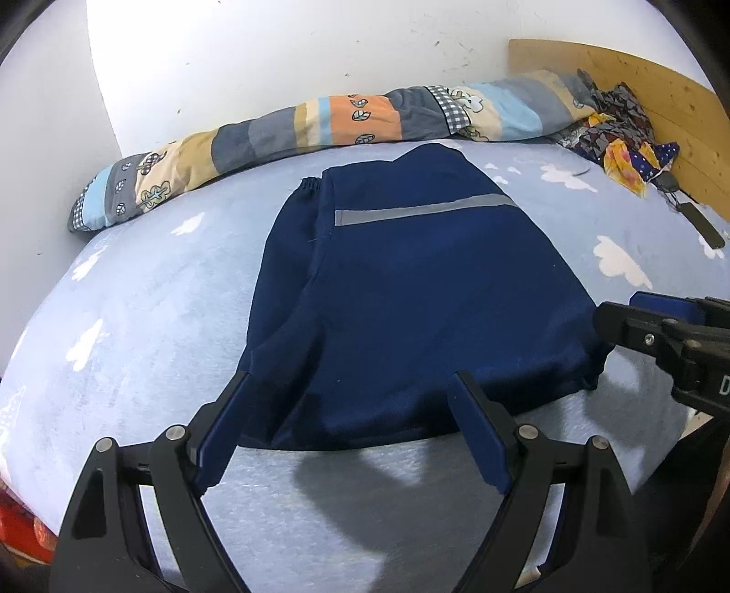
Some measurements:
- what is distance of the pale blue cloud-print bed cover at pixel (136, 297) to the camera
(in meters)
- approximately 0.313 m
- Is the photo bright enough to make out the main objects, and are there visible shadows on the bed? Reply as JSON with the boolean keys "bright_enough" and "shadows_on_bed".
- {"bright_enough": true, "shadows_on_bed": true}
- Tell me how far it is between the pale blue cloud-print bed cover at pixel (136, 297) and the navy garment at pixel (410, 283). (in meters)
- approximately 0.366 m
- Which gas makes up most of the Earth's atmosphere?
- Nitrogen
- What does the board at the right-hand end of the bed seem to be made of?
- Light-coloured wood
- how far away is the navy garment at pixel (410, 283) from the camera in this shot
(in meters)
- approximately 0.189 m
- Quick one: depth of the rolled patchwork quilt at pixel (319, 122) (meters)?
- approximately 0.572 m
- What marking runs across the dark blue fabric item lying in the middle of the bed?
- A straight grey stripe runs across it near its far end.
